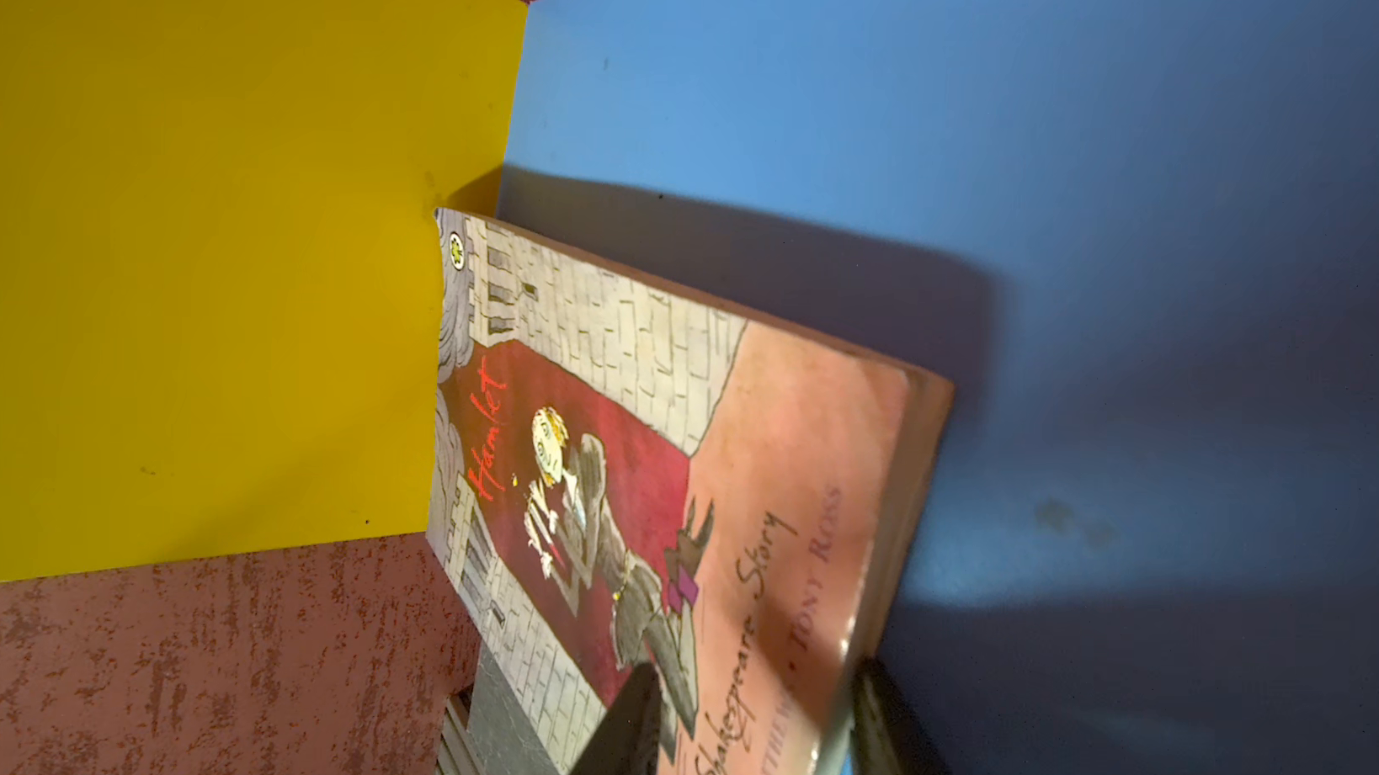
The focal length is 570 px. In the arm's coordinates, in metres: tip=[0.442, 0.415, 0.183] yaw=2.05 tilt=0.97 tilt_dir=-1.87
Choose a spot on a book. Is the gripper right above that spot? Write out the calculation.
Book: pixel (681, 476)
Where the gripper would land: (778, 686)
Gap right in the picture ~ -0.025 m
Gap up in the picture ~ 0.034 m
Picture right, in the arm's axes = (cos(yaw), sin(yaw)) = (cos(2.05), sin(2.05)) = (-0.461, 0.887)
Picture up, in the arm's axes = (-sin(yaw), cos(yaw)) = (-0.887, -0.461)
Move = gap right * picture right + gap up * picture up = -0.025 * (-0.461, 0.887) + 0.034 * (-0.887, -0.461) = (-0.019, -0.038) m
Target = tip + move = (0.442, 0.415) + (-0.019, -0.038) = (0.423, 0.377) m
Distance to move = sqrt((-0.019)**2 + (-0.038)**2) = 0.042 m
Lined up (within 0.02 m)? 0.042 >= 0.02, so no
